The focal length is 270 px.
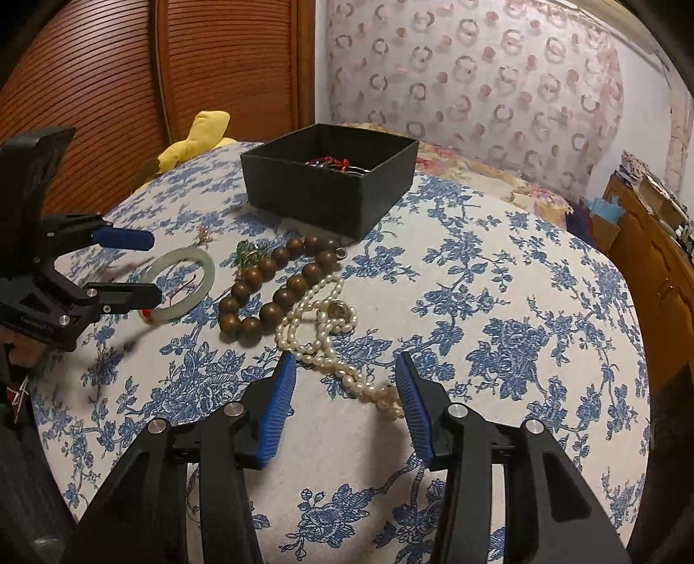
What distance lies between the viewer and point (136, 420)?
108mm

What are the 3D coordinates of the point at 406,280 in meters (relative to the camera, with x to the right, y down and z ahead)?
(0.042, -0.009, 0.183)

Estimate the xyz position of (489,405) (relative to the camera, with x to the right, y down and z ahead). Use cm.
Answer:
(7.8, 6.1, 12.1)

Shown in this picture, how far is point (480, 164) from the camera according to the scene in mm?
1116

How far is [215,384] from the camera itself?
0.426 ft

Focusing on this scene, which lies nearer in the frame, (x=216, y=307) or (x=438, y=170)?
(x=216, y=307)

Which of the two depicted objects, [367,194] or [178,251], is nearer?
[367,194]

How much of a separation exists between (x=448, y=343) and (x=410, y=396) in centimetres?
7.4

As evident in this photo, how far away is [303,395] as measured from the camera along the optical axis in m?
0.13

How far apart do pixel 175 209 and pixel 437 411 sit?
324 mm

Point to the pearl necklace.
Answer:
[323,329]

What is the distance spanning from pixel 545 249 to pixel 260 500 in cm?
30.8

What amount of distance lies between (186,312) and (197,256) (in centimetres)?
5.8

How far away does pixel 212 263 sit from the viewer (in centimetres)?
19.2

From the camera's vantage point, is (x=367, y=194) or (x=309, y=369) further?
(x=367, y=194)

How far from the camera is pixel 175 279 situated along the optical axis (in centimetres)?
18.2

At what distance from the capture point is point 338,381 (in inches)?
5.30

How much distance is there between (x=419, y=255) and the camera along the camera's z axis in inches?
7.87
